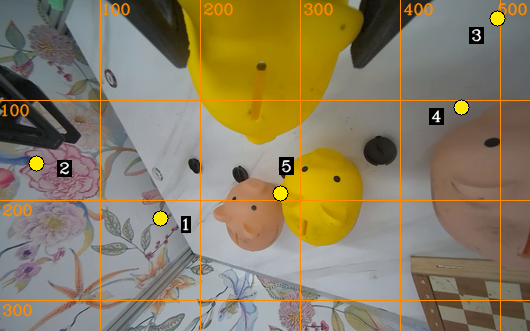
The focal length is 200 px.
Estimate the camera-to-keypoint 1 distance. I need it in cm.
70.2
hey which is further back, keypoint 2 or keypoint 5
keypoint 2
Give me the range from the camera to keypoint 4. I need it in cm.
18.8
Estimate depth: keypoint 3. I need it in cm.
15.5
